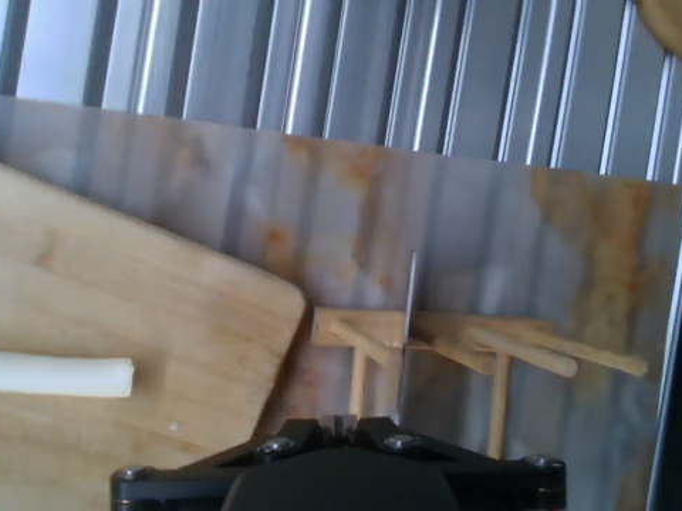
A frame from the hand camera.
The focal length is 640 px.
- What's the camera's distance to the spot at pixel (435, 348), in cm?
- Around 34.2 centimeters.
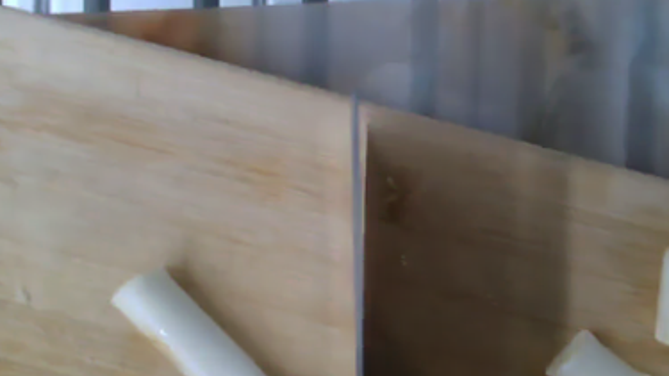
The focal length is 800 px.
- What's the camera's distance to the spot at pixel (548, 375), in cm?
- Around 27.3 centimeters.
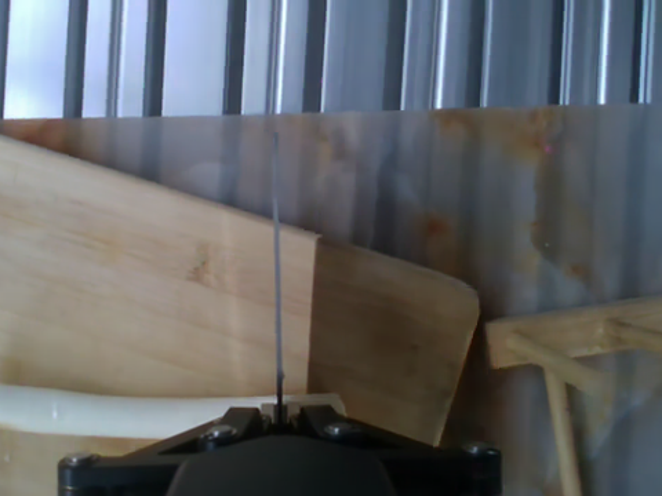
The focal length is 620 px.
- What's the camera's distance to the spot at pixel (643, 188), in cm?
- Around 30.6 centimeters.
